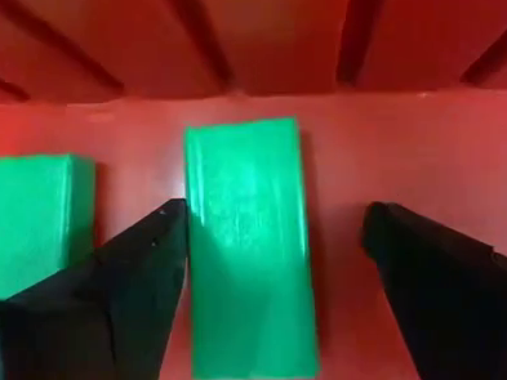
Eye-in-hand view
Give the up/down error between the gripper's forward axis and the green bar block near 254,316, measured in the wrist camera view. Tell me briefly.
=> Around 0.5 inches down, I think.
How far sideways must you move the gripper to be aligned with the green bar block near 254,316? Tell me briefly.
=> Just about 0.4 inches to the left.
